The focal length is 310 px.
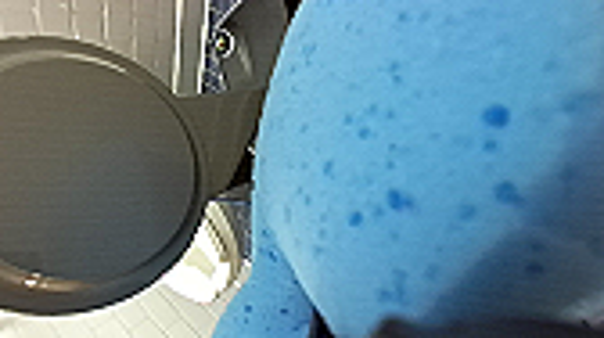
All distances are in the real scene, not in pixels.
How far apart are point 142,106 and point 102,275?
0.097m

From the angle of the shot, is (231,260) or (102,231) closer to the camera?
(102,231)

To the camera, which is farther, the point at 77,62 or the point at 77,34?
the point at 77,34

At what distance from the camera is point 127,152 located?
176 mm

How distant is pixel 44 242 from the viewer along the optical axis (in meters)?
0.157

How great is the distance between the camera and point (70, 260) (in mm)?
164

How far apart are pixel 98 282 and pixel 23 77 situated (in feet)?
0.361

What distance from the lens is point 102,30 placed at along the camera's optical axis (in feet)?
2.814

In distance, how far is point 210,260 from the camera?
75.7 cm

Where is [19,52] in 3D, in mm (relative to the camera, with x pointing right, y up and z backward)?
(-126, 55, -143)

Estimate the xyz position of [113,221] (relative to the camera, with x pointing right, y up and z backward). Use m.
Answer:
(-0.100, -0.027, -0.174)

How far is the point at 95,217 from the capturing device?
169 mm

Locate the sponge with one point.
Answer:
(422, 163)

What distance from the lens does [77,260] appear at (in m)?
0.166

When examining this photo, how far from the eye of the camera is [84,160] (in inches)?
6.43

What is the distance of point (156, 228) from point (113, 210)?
2.6 cm

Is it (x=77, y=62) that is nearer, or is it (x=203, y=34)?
(x=77, y=62)

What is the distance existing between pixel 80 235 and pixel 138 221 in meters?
0.028
